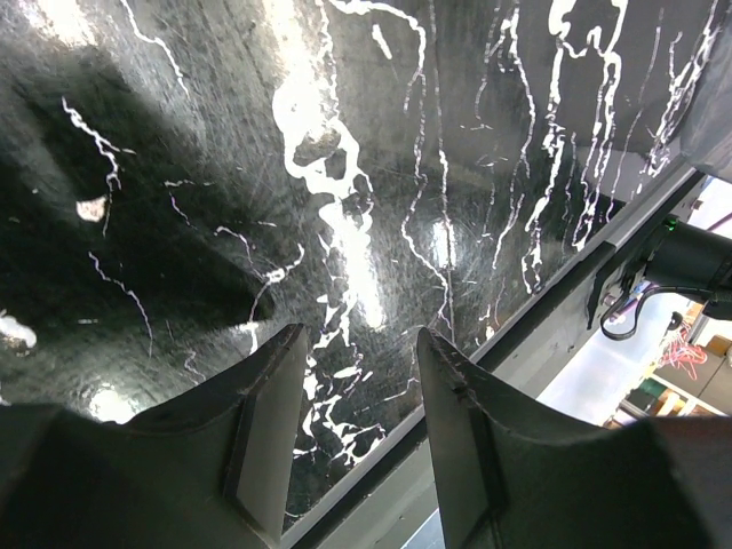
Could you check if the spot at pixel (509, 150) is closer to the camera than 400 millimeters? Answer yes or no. yes
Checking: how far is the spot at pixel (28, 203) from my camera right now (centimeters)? 9.1 centimeters
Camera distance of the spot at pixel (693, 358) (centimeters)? 335.2 centimeters
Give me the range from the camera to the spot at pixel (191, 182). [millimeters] 112 millimeters
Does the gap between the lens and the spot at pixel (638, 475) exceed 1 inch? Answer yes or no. yes
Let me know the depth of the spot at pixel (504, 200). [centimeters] 22.2 centimeters
